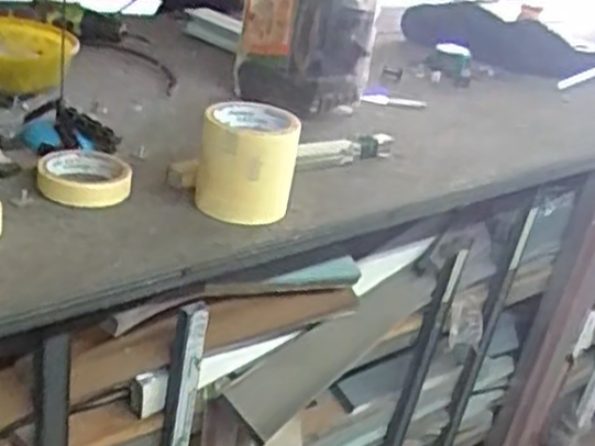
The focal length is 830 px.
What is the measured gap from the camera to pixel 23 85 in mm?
970

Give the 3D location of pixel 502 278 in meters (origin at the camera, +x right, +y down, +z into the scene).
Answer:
(0.319, 0.088, 1.342)

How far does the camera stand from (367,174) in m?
0.998

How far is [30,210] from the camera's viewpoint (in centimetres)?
75.3

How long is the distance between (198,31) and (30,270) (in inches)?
30.42

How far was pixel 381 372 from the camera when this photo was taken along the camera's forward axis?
121.2 cm

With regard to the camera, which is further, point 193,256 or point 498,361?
point 498,361

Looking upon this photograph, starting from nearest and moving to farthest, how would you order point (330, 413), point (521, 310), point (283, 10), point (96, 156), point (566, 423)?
point (96, 156)
point (283, 10)
point (330, 413)
point (521, 310)
point (566, 423)

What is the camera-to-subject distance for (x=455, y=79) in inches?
56.69

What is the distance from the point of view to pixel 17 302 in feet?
2.002

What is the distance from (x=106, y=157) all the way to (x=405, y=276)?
0.470 metres

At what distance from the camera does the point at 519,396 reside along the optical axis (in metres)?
1.571

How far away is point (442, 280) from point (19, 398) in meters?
0.624

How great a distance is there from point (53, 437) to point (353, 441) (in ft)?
1.831

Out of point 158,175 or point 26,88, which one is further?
point 26,88

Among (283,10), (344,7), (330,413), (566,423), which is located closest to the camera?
(283,10)

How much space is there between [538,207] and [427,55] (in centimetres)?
36.7

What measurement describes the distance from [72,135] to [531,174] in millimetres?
577

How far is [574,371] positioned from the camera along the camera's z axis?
1715 mm

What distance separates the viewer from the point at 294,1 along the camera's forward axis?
947 millimetres

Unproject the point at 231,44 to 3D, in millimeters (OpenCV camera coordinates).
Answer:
(-100, -267, 1269)

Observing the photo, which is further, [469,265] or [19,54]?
[469,265]

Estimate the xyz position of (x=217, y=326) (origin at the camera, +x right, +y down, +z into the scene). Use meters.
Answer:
(-0.089, 0.116, 0.920)
